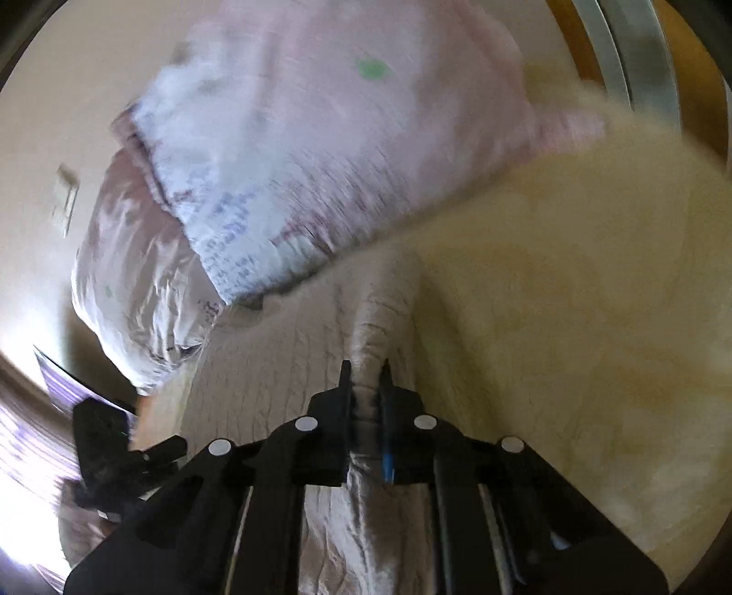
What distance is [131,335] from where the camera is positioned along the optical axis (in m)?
0.384

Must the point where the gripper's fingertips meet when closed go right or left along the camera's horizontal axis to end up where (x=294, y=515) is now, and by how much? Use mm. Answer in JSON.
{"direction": "left", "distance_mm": 17}

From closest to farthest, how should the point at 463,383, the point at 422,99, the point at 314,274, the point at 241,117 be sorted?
the point at 463,383 → the point at 422,99 → the point at 241,117 → the point at 314,274

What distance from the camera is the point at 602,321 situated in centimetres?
10.7

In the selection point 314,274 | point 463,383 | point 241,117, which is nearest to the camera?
point 463,383

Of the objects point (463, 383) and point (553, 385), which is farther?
point (463, 383)

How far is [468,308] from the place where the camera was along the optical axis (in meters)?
0.167

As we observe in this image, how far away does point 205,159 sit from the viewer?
22.9 centimetres

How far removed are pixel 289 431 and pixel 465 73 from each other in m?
0.260

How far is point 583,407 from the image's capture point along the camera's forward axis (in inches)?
3.71

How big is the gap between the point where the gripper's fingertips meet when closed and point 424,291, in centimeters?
8.8

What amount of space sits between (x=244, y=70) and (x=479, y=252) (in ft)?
0.840

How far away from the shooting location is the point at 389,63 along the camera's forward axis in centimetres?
15.7

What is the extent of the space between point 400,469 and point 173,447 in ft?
0.689

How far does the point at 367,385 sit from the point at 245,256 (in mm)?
222

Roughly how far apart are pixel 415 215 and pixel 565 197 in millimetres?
127

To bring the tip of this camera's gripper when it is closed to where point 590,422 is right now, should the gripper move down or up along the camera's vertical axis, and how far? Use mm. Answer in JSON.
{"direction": "down", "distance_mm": 20}

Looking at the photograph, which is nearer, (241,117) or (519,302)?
(519,302)

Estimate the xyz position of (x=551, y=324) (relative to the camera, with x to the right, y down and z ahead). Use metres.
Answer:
(0.099, 0.015, 0.127)

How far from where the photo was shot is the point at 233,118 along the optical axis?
0.649ft

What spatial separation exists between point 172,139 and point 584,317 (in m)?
0.415

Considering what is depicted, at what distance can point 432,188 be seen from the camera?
8.30 inches

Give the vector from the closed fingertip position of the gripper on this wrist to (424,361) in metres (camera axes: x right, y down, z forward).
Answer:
(0.035, 0.002, 0.038)

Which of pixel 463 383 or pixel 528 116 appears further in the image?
pixel 528 116

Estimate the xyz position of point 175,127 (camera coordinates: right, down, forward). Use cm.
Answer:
(-22.1, -19.8, 22.8)

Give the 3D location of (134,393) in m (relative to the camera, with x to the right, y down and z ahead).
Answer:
(-0.920, 0.384, 0.794)

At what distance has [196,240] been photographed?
11.63 inches
